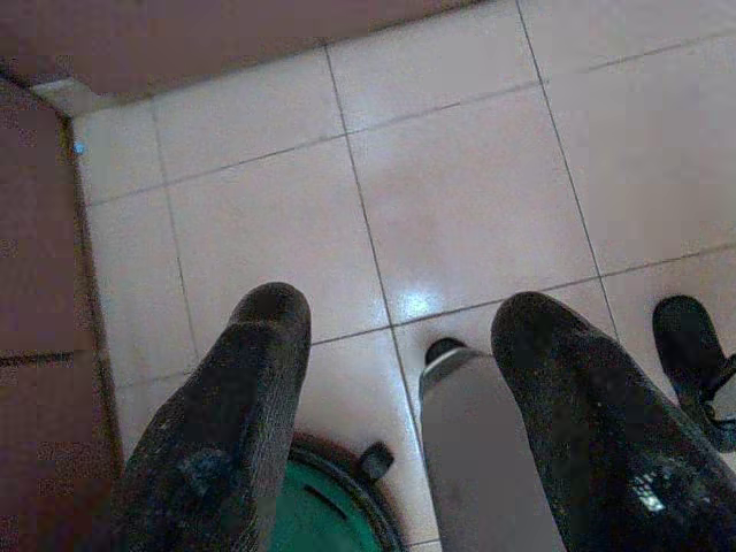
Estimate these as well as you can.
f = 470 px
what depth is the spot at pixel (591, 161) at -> 64 cm
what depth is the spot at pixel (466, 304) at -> 64 cm
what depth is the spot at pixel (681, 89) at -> 64 cm
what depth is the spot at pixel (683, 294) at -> 61 cm
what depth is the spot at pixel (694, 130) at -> 63 cm
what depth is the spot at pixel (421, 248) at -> 66 cm
